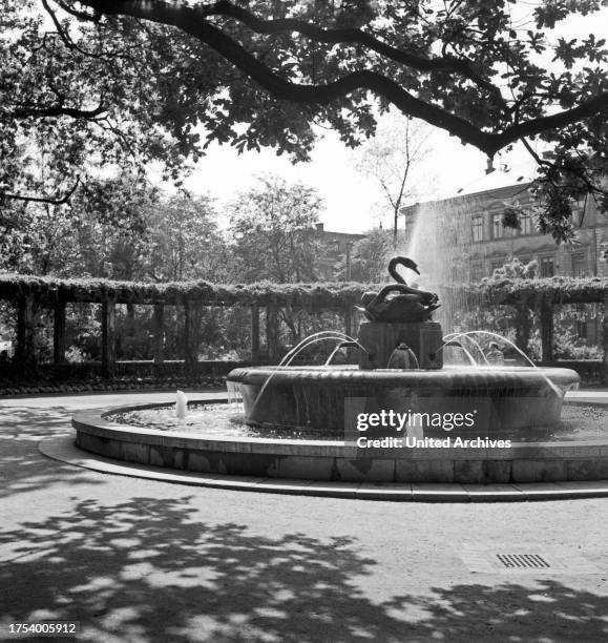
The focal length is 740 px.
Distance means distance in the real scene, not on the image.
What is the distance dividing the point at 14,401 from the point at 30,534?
57.2ft

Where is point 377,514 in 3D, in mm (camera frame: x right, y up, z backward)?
(701, -1838, -7020)

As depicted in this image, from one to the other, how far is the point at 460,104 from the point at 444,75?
1.44 feet

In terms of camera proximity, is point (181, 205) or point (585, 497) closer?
point (585, 497)

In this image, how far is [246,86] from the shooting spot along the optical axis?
338 inches

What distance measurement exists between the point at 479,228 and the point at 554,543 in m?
60.1

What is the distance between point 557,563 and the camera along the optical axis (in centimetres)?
542

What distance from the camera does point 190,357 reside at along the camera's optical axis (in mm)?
32344

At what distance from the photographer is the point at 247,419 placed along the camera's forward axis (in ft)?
40.8

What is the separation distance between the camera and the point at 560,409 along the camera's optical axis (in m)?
12.0

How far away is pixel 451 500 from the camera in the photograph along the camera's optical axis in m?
7.57

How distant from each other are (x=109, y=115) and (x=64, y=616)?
20.1m

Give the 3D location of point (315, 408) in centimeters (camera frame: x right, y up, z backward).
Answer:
(17, -130, -1105)

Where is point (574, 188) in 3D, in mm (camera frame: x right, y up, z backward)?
(2932, 1437, -7961)

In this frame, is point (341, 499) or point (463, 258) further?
point (463, 258)

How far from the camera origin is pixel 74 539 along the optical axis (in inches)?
236

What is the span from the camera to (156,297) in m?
31.2

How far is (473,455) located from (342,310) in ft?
89.2

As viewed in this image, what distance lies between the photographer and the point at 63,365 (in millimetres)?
29516

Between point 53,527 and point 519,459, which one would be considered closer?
point 53,527

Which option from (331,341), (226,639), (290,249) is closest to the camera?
(226,639)

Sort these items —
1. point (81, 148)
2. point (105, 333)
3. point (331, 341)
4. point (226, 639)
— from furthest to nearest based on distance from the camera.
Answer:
point (331, 341) > point (105, 333) > point (81, 148) > point (226, 639)

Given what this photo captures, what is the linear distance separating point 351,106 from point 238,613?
6.56 m
